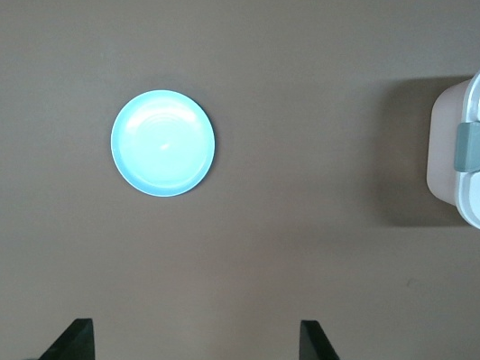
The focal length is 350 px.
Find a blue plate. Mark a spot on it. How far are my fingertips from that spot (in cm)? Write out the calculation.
Where the fingertips would meet: at (196, 340), depth ≈ 16.4 cm
Blue plate: at (163, 143), depth ≈ 62.9 cm
Forward = object depth - fingertip depth = 62.9 - 16.4 = 46.5 cm
Right of the fingertips ≈ -8.8 cm
Down from the fingertips ≈ -17.9 cm
Total distance = √(forward² + right² + down²) = √(46.5² + (-8.8)² + (-17.9)²) = 50.6 cm
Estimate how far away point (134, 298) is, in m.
0.698
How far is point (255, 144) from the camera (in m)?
0.624
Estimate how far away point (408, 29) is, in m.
0.571
